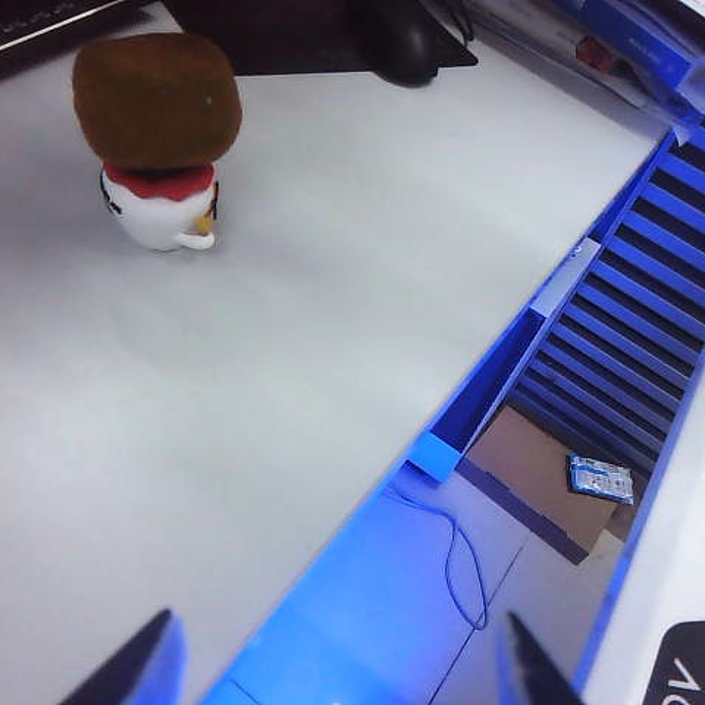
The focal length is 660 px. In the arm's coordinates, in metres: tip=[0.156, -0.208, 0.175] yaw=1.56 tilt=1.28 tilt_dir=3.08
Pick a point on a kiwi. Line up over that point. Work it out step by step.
Kiwi: pixel (157, 96)
Where the gripper would land: below the image
Offset right in the image ≈ -0.088 m
Offset up in the image ≈ 0.231 m
Image right, in the arm's axes = (cos(yaw), sin(yaw)) = (cos(1.56), sin(1.56)) = (0.011, 1.000)
Image up, in the arm's axes = (-sin(yaw), cos(yaw)) = (-1.000, 0.011)
Move = offset right × image right + offset up × image up = -0.088 × (0.011, 1.000) + 0.231 × (-1.000, 0.011) = (-0.232, -0.085) m
New position = tip + move = (0.156, -0.208) + (-0.232, -0.085) = (-0.076, -0.293) m
Distance to move = √((-0.232)² + (-0.085)²) = 0.247 m
Lined up already (within 0.02 m)? 0.247 ≥ 0.02, so no
